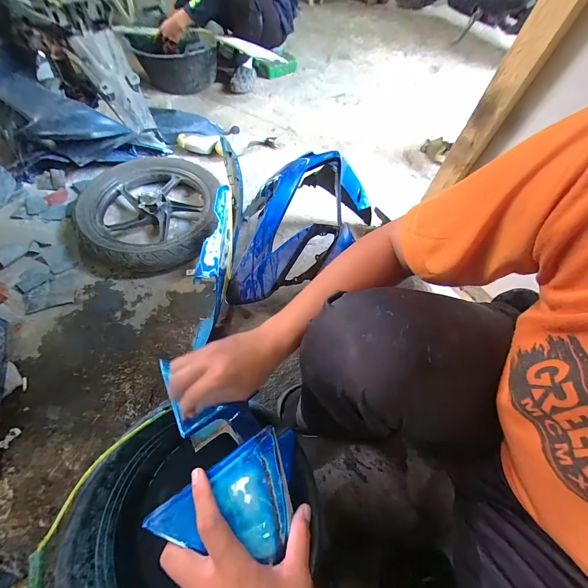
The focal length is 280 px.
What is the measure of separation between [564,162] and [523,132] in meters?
0.508

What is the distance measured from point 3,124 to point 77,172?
0.308 meters

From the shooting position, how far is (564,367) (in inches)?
8.49

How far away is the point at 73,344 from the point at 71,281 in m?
0.217

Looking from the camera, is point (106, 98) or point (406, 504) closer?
point (406, 504)

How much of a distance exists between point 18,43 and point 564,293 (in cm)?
222.5

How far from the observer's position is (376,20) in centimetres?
175.7

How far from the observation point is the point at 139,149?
3.715ft

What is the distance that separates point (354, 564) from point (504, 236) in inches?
24.28

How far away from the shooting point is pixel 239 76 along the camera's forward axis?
162.3cm

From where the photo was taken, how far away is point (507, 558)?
0.972 ft

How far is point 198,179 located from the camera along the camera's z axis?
1053mm

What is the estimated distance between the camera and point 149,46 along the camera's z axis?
4.468 feet

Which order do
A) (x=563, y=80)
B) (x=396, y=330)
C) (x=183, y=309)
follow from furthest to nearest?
(x=183, y=309) > (x=563, y=80) > (x=396, y=330)

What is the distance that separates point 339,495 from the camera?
1.969ft

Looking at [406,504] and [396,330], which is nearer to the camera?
[396,330]

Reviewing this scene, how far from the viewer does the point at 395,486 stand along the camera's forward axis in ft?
1.954

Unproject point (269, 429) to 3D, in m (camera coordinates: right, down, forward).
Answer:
(-0.027, 0.149, 0.311)

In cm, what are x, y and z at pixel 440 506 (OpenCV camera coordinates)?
(29.0, 42.1, 55.8)

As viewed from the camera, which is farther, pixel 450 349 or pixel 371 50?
pixel 371 50

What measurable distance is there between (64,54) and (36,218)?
0.616 m

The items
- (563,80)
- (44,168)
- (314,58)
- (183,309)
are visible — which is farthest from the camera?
(314,58)

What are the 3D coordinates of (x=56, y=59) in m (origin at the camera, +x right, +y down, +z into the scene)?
(-0.903, -0.893, 1.071)
